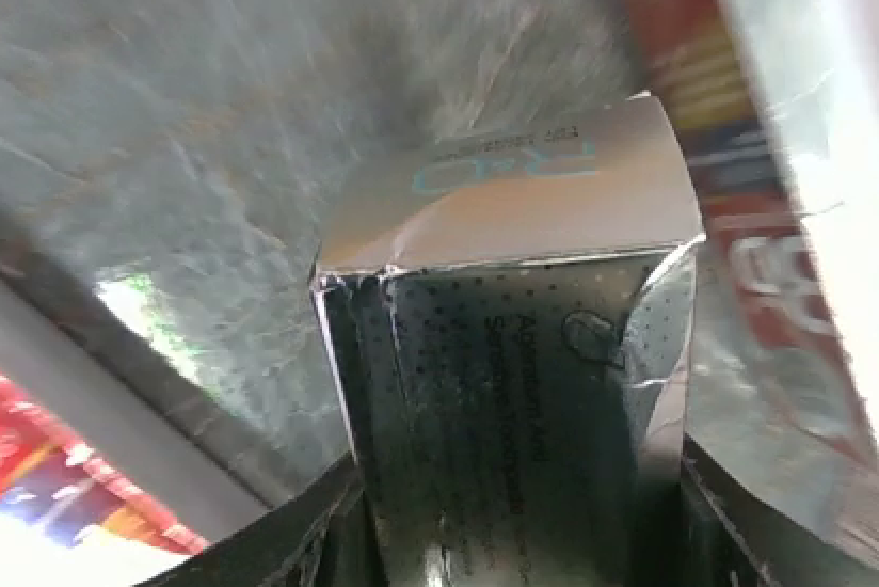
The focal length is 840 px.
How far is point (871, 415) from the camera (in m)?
0.199
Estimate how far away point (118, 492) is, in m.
0.185
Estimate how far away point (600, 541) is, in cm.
11.4
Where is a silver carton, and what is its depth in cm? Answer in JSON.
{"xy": [506, 278], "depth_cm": 9.5}
